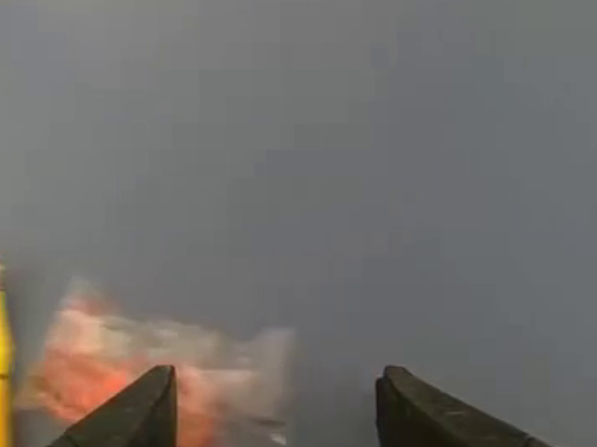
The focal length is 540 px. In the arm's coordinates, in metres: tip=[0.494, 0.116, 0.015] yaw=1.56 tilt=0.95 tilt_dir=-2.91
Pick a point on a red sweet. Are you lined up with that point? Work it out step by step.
Red sweet: at (89, 382)
Spot straight below the gripper: (295, 405)
Offset right in the image ~ -0.048 m
Offset up in the image ~ 0.008 m
Image right, in the arm's axes = (cos(yaw), sin(yaw)) = (cos(1.56), sin(1.56)) = (0.011, 1.000)
Image up, in the arm's axes = (-sin(yaw), cos(yaw)) = (-1.000, 0.011)
Move = offset right * image right + offset up * image up = -0.048 * (0.011, 1.000) + 0.008 * (-1.000, 0.011) = (-0.009, -0.048) m
New position = tip + move = (0.494, 0.116) + (-0.009, -0.048) = (0.485, 0.068) m
Distance to move = sqrt((-0.009)**2 + (-0.048)**2) = 0.049 m
Lined up (within 0.02 m)? 0.049 >= 0.02, so no
